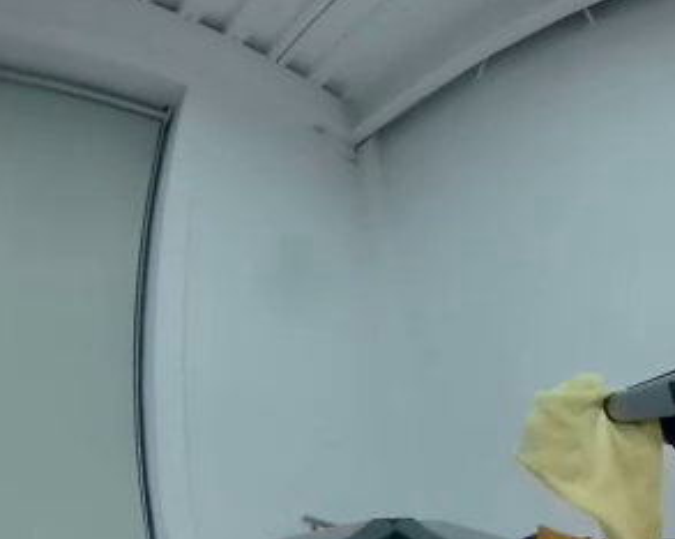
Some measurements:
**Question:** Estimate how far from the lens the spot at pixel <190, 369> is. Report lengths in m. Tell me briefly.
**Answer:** Estimated at 1.14 m.

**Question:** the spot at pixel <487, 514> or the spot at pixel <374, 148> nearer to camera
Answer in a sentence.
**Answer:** The spot at pixel <487, 514> is nearer.

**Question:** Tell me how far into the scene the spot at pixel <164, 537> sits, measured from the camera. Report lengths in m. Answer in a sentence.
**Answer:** I'd say 0.85 m.

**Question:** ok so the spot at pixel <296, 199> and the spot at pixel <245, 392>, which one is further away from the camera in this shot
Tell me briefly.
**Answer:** The spot at pixel <296, 199>, I'd say.

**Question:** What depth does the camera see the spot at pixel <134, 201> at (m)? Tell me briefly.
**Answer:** Somewhere near 1.41 m.

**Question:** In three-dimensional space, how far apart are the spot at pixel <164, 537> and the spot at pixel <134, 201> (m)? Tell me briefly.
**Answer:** Roughly 1.28 m in a straight line.

